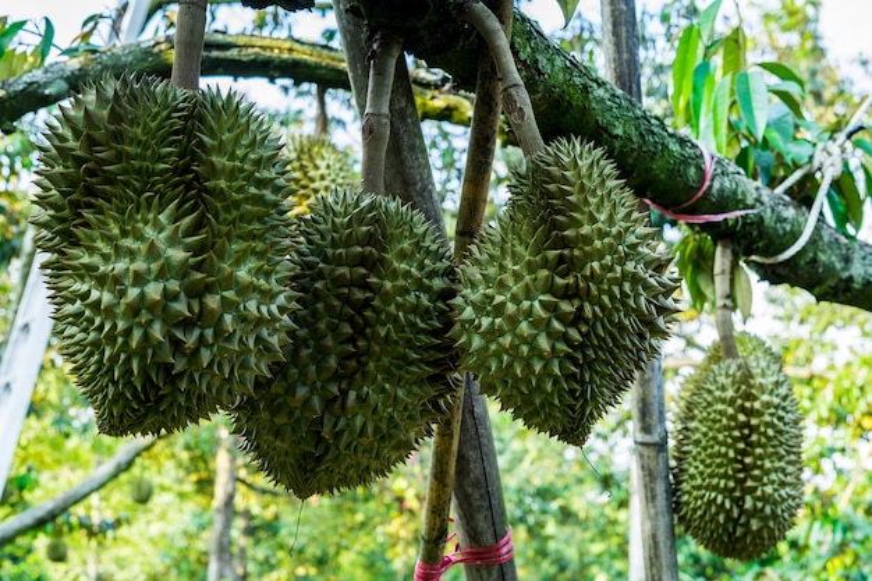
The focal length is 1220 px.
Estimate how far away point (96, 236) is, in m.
0.955
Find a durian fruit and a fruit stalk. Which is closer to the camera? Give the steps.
Durian fruit: pixel (163, 248), depth ≈ 93.7 cm
Fruit stalk: pixel (378, 112), depth ≈ 107.0 cm
Compare the depths: 93.7 < 107.0
Closer: durian fruit
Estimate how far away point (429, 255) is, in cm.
104.4
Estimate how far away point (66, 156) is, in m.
0.979
